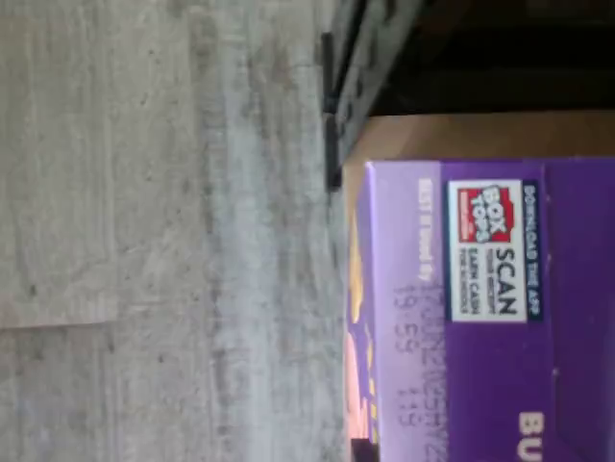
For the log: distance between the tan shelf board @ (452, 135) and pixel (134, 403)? 0.262 m
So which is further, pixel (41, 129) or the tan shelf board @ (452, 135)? pixel (41, 129)
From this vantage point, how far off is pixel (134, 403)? 0.381 m
